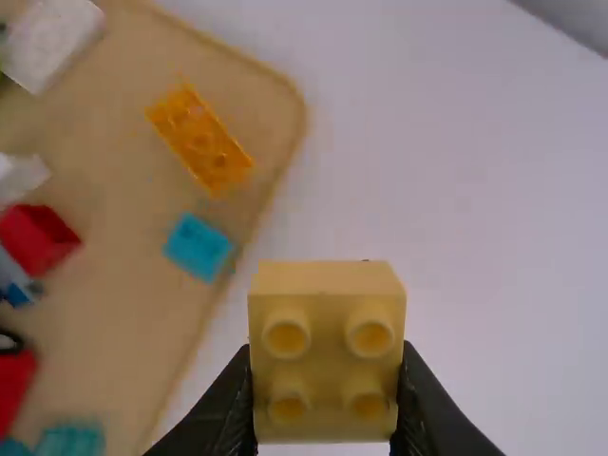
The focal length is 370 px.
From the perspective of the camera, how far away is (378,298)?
0.264ft

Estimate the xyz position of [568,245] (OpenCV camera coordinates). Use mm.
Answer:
(178, 10, 255)

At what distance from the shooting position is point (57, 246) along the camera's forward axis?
0.671ft

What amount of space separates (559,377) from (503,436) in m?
0.056

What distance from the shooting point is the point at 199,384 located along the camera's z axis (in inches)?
9.19

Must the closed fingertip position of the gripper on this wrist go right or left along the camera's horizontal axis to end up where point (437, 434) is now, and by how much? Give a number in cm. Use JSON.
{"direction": "right", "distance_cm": 1.8}

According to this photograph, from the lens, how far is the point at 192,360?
0.762 feet

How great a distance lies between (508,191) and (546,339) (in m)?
0.105

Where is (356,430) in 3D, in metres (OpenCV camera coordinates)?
(0.010, 0.046, 0.085)

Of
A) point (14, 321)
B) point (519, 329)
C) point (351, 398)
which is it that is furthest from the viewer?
point (519, 329)

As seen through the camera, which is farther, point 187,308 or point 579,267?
point 579,267

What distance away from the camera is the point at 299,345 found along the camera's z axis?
8.1 centimetres

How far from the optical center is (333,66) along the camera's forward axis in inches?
9.55

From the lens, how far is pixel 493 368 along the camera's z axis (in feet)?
0.819

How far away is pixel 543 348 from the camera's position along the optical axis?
25.3 centimetres

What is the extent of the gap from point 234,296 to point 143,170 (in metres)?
0.097

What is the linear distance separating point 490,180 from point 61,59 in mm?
279

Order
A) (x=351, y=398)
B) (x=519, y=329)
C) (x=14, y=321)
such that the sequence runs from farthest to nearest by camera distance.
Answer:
(x=519, y=329) → (x=14, y=321) → (x=351, y=398)

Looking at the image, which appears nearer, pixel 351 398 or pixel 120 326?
pixel 351 398

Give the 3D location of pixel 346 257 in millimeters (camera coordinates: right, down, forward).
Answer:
(22, 17, 242)

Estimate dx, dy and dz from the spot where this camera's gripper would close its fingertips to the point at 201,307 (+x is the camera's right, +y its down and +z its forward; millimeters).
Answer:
(-70, 13, 138)

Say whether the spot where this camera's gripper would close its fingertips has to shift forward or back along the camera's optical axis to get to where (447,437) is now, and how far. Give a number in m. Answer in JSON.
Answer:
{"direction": "back", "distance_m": 0.040}

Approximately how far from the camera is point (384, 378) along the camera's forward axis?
0.082 m

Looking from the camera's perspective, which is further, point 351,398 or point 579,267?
point 579,267

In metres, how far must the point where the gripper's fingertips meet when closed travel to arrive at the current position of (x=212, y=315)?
0.154

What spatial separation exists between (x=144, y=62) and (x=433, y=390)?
24.6 centimetres

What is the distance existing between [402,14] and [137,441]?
325mm
